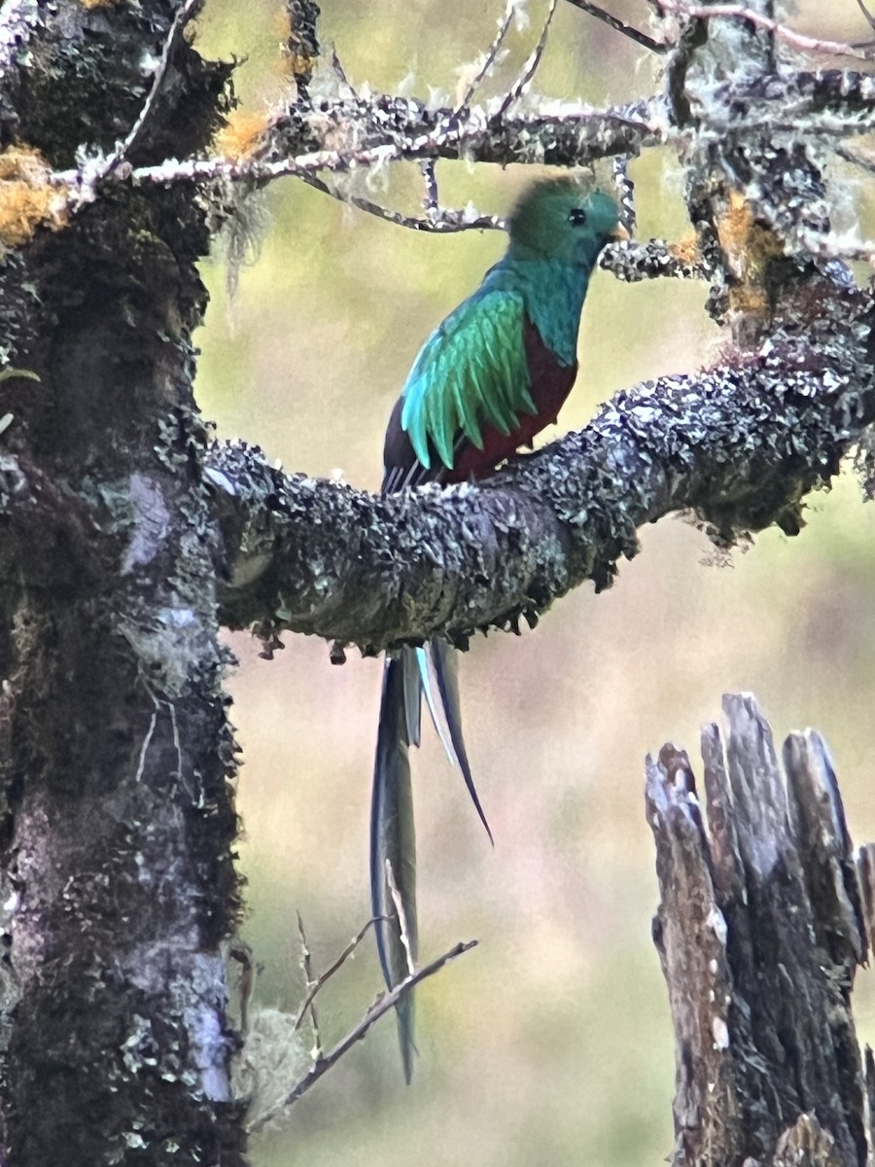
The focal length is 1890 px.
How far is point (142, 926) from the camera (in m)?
0.88
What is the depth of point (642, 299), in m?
1.72
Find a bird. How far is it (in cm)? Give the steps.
Location: (468, 442)
Endpoints: (404, 1079), (544, 183)
Apparent span = √((544 − 404)² + (1079 − 183)²) = 907 px
Physical span ≈ 66.4 cm
Distance from the camera = focal length × physical span / apparent span = 1890 × 66.4 / 907 = 138.4 cm
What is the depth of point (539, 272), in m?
1.44
